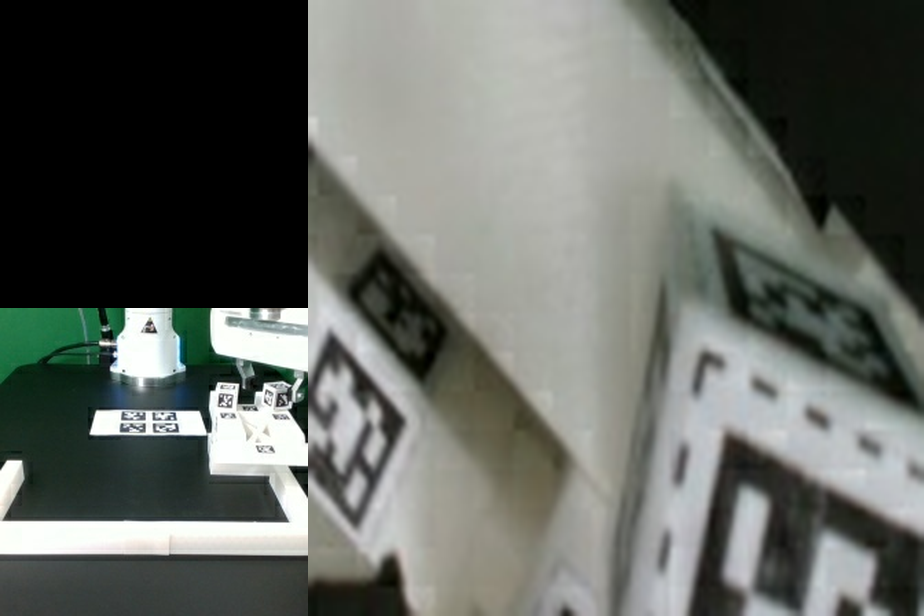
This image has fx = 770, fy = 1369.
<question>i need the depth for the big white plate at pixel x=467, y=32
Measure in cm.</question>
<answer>9.5 cm</answer>
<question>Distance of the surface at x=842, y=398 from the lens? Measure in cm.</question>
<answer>6.5 cm</answer>
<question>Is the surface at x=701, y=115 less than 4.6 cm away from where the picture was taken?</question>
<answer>no</answer>
